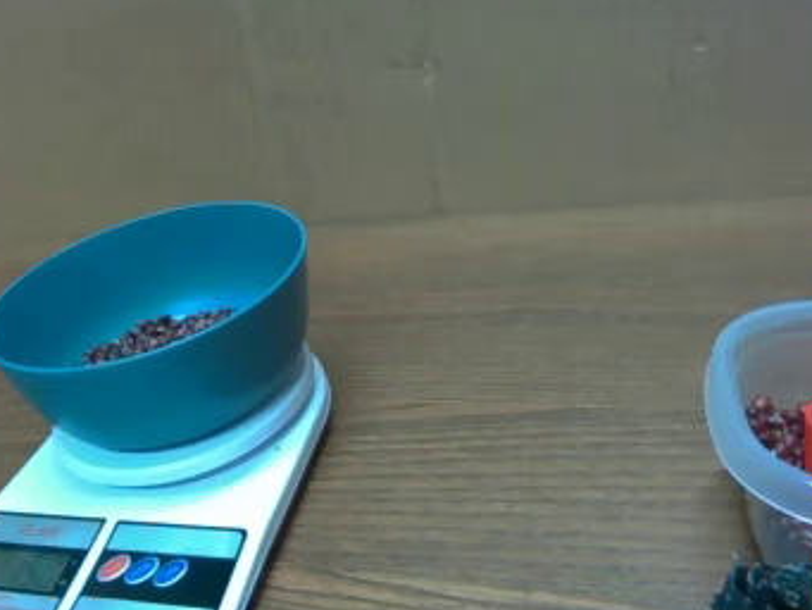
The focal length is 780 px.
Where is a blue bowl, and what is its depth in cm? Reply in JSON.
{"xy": [201, 256], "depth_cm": 46.7}
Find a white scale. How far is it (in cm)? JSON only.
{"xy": [113, 554], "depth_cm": 34.4}
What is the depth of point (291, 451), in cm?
38.0
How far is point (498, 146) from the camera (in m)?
0.60
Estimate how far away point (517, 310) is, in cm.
49.2
